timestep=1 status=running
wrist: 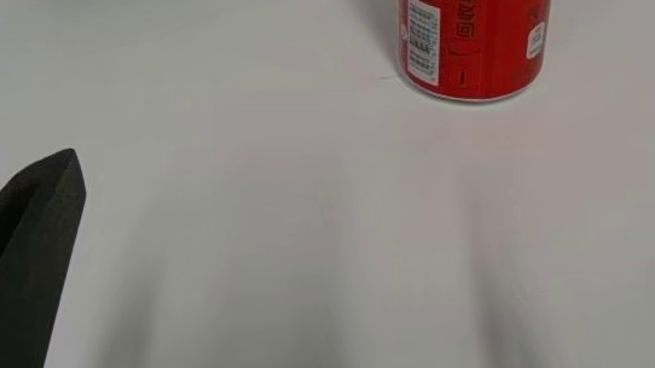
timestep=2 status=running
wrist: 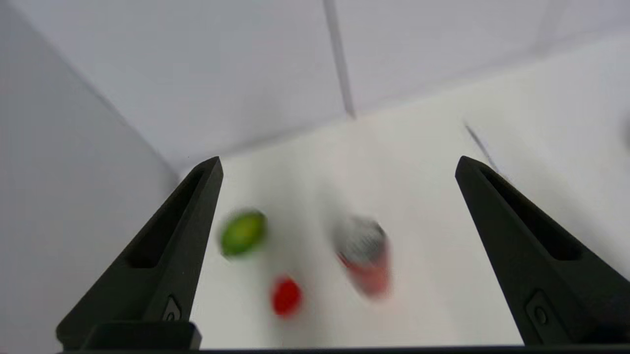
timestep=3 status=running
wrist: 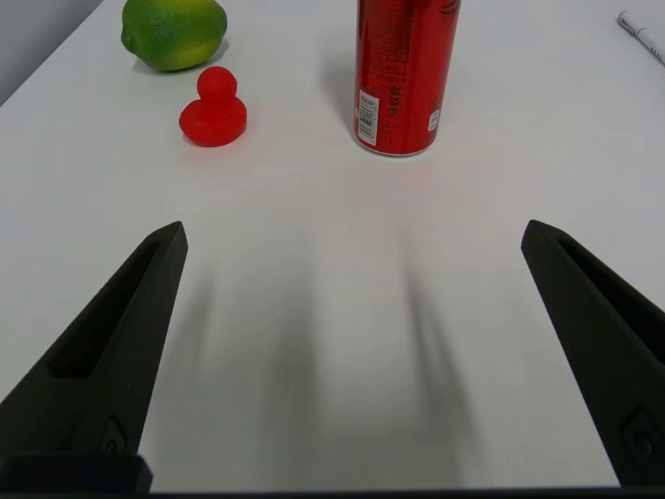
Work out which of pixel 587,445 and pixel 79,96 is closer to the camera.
It looks like pixel 587,445 is nearer.
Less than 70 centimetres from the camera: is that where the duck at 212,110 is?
Yes.
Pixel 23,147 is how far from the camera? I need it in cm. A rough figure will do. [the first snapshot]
About 30 centimetres from the camera.
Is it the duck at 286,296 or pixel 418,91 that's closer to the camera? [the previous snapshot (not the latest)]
The duck at 286,296, I think.
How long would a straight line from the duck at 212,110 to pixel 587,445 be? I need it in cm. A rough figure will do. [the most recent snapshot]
About 28 centimetres, straight-line.
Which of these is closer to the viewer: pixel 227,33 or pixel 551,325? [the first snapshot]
Pixel 551,325 sits closer.
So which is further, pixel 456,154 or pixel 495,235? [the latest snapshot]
I think pixel 456,154.
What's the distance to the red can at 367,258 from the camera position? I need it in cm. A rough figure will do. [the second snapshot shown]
I'd say 35 centimetres.
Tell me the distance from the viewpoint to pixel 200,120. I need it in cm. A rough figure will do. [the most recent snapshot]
The depth is 30 centimetres.
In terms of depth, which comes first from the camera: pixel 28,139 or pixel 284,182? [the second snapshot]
Looks like pixel 28,139.
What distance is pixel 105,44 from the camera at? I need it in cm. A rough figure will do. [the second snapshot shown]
I'd say 46 centimetres.
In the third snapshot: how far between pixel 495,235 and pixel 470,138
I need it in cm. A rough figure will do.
Looks like 10 centimetres.
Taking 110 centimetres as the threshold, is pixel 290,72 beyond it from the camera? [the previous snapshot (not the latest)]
No.
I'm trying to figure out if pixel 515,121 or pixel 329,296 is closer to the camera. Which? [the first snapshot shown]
Pixel 329,296 is closer to the camera.
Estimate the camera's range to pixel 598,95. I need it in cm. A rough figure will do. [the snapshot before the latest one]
That's 56 centimetres.
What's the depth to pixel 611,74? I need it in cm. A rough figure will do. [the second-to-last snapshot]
Close to 58 centimetres.
